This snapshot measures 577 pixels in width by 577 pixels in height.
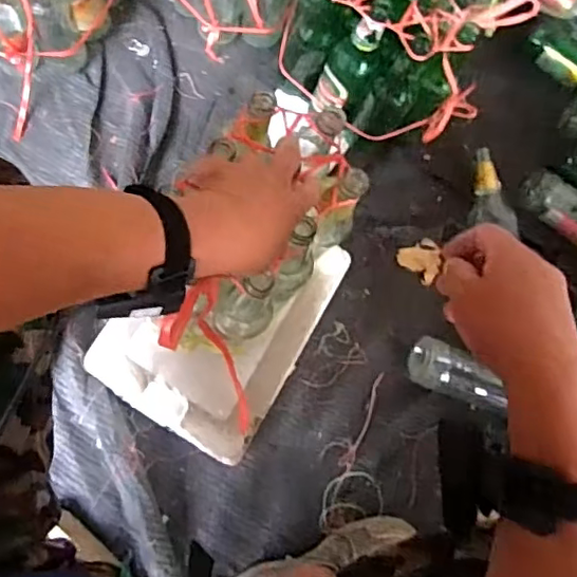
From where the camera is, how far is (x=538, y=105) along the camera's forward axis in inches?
43.05

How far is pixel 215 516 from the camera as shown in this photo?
88.1 cm

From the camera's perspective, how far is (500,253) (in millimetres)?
483

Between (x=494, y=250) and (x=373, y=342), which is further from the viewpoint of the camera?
(x=373, y=342)

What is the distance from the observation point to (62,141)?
932 millimetres

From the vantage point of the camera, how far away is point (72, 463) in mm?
852

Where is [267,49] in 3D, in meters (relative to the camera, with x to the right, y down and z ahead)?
(-0.038, -0.420, 1.023)

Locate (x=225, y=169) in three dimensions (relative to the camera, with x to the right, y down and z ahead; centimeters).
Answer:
(-5.4, -10.0, 49.4)

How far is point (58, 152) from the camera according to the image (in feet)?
3.05

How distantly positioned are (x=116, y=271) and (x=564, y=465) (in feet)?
0.94

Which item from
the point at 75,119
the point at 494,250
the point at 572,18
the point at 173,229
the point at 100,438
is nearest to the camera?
the point at 173,229

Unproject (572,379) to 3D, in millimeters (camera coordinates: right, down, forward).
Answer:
(167, 51, 421)

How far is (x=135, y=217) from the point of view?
1.246 ft

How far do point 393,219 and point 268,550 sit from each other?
519 mm

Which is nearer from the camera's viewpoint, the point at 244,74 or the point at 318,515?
the point at 318,515

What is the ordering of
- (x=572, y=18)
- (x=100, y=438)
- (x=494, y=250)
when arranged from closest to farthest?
(x=494, y=250) → (x=100, y=438) → (x=572, y=18)

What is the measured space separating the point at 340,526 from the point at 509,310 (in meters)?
0.56

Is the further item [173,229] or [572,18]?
[572,18]

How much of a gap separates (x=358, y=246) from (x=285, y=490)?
382 mm

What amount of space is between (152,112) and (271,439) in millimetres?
537

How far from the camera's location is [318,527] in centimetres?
90.9

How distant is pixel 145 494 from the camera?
83.4cm

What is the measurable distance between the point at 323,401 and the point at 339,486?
4.47 inches
